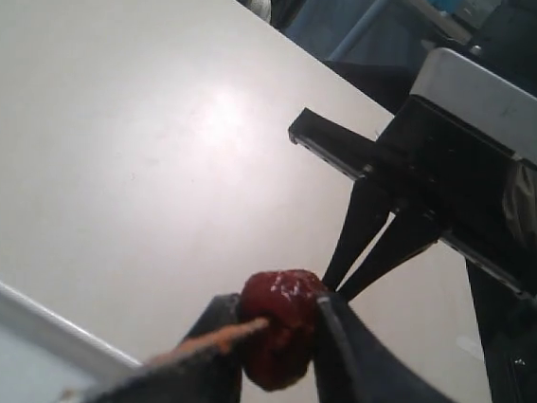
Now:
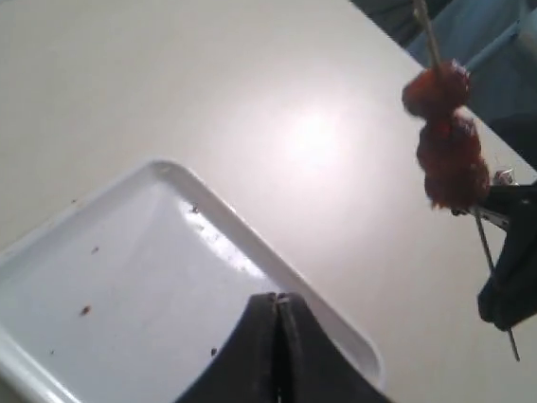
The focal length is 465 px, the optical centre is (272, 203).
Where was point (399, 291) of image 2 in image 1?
hidden
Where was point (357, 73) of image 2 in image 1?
[207, 61]
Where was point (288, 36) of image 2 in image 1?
[108, 28]
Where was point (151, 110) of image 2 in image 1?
out of view
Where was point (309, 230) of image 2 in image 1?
[142, 280]
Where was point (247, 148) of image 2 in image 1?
[44, 187]
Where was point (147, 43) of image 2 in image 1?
out of view
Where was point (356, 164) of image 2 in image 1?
[209, 175]
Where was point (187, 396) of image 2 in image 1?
on the gripper
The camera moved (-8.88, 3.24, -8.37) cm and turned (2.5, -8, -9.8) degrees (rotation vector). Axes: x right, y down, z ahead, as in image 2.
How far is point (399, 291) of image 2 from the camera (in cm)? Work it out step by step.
Match in image 1: hidden, so can't triangulate
Depth by eye: about 45.0 cm
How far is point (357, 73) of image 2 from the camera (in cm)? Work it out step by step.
Match in image 1: (207, 61)
Lens distortion: small
With the camera's turn undone = (207, 61) rotated by (-2.5, 8, 9.8) degrees = (295, 80)
Disparity in x = 295 - 357 = -62 px
Pixels from centre = 295 - 272 = 23 px
Depth = (focal length * move right - pixels from centre * move ahead) / disparity = (465 * (-8.88) - 23 * (-8.37)) / (-62) = (-4129.2 - (-192.51)) / (-62) = -3936.69 / (-62) = 63.5 cm
